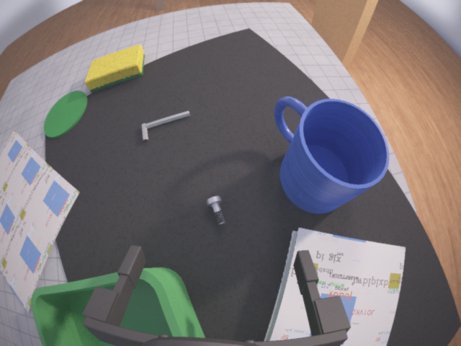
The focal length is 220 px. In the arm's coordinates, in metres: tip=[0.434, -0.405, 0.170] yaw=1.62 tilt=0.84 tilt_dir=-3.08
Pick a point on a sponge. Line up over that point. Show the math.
Sponge: at (115, 68)
Where the gripper would land if it went straight down: (223, 259)
Gap right in the image ≈ -0.183 m
Gap up in the image ≈ 0.265 m
Image right, in the arm's axes = (cos(yaw), sin(yaw)) = (cos(1.62), sin(1.62)) = (-0.049, 0.999)
Image up, in the arm's axes = (-sin(yaw), cos(yaw)) = (-0.999, -0.049)
Move = gap right * image right + gap up * image up = -0.183 * (-0.049, 0.999) + 0.265 * (-0.999, -0.049) = (-0.256, -0.196) m
New position = tip + move = (0.434, -0.405) + (-0.256, -0.196) = (0.178, -0.601) m
Length of the move = sqrt((-0.256)^2 + (-0.196)^2) = 0.322 m
Lined up before the move (within 0.02 m)? 0.322 >= 0.02, so no
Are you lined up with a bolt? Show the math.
Bolt: at (216, 207)
Where the gripper would land if it went straight down: (223, 259)
Gap right in the image ≈ -0.008 m
Gap up in the image ≈ 0.050 m
Image right, in the arm's axes = (cos(yaw), sin(yaw)) = (cos(1.62), sin(1.62)) = (-0.049, 0.999)
Image up, in the arm's axes = (-sin(yaw), cos(yaw)) = (-0.999, -0.049)
Move = gap right * image right + gap up * image up = -0.008 * (-0.049, 0.999) + 0.050 * (-0.999, -0.049) = (-0.050, -0.010) m
New position = tip + move = (0.434, -0.405) + (-0.050, -0.010) = (0.384, -0.415) m
Length of the move = sqrt((-0.050)^2 + (-0.010)^2) = 0.051 m
Lined up (within 0.02 m)? 0.051 >= 0.02, so no
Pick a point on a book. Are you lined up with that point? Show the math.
Book: at (345, 277)
Where the gripper would land if it went straight down: (223, 259)
Gap right in the image ≈ 0.118 m
Gap up in the image ≈ -0.024 m
Image right, in the arm's axes = (cos(yaw), sin(yaw)) = (cos(1.62), sin(1.62)) = (-0.049, 0.999)
Image up, in the arm's axes = (-sin(yaw), cos(yaw)) = (-0.999, -0.049)
Move = gap right * image right + gap up * image up = 0.118 * (-0.049, 0.999) + (-0.024) * (-0.999, -0.049) = (0.018, 0.119) m
New position = tip + move = (0.434, -0.405) + (0.018, 0.119) = (0.452, -0.286) m
Length of the move = sqrt(0.018^2 + 0.119^2) = 0.120 m
Lined up (within 0.02 m)? 0.120 >= 0.02, so no
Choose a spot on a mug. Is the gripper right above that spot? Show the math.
Mug: at (334, 150)
Where the gripper would land if it went straight down: (223, 259)
Gap right in the image ≈ 0.131 m
Gap up in the image ≈ 0.121 m
Image right, in the arm's axes = (cos(yaw), sin(yaw)) = (cos(1.62), sin(1.62)) = (-0.049, 0.999)
Image up, in the arm's axes = (-sin(yaw), cos(yaw)) = (-0.999, -0.049)
Move = gap right * image right + gap up * image up = 0.131 * (-0.049, 0.999) + 0.121 * (-0.999, -0.049) = (-0.127, 0.125) m
New position = tip + move = (0.434, -0.405) + (-0.127, 0.125) = (0.307, -0.280) m
Length of the move = sqrt((-0.127)^2 + 0.125^2) = 0.178 m
Lined up (within 0.02 m)? 0.178 >= 0.02, so no
